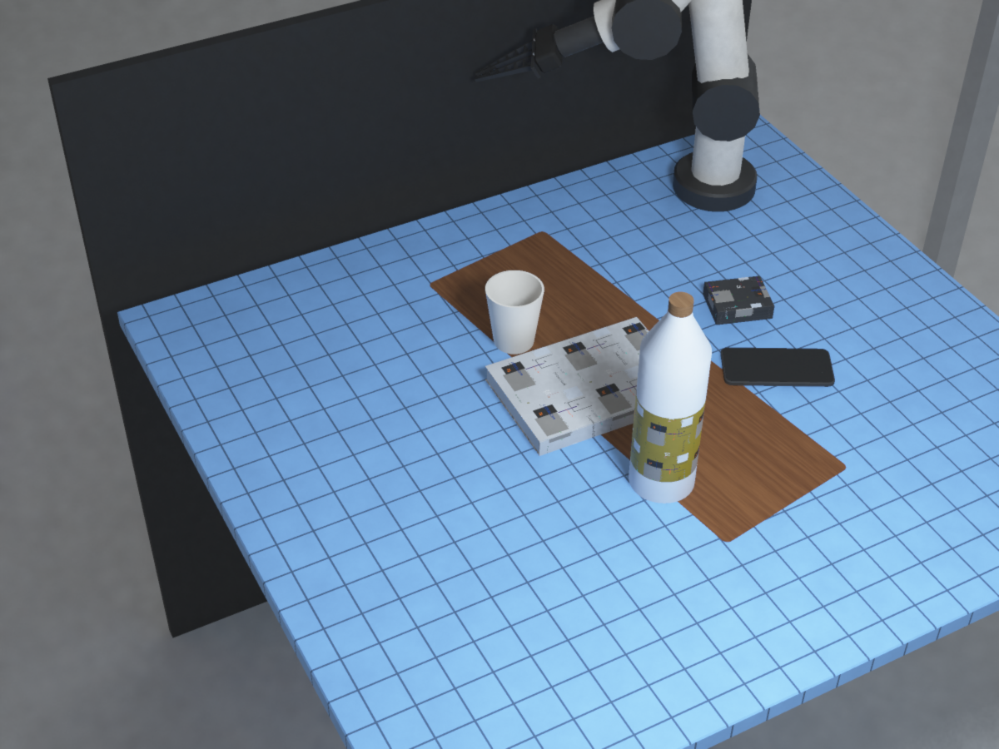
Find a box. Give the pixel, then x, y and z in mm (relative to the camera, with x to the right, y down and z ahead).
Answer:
(738,300), at (356, -111, 2303)

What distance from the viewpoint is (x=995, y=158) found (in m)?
4.141

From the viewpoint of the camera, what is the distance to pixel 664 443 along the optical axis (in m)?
1.960

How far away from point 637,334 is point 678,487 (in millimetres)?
304

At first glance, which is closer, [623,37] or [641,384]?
[641,384]

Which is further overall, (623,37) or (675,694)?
(623,37)

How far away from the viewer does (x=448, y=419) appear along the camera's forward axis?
2.150 m

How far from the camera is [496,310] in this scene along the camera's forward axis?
2193 millimetres

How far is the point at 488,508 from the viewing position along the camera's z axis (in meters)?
2.026

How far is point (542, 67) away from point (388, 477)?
0.716 metres

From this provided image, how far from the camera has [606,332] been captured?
7.367 feet

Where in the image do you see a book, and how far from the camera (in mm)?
(572,386), 2160 mm

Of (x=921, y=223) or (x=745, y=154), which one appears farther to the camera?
(x=921, y=223)

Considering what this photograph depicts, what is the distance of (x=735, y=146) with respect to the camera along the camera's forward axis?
2.458 m

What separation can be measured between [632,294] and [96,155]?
32.05 inches

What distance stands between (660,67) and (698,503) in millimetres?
925

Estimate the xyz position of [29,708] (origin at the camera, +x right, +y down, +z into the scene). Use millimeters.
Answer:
(-857, 610, 2827)

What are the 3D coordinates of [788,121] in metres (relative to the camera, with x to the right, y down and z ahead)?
(0.796, -0.695, 4.265)

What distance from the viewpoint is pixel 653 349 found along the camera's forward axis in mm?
1885
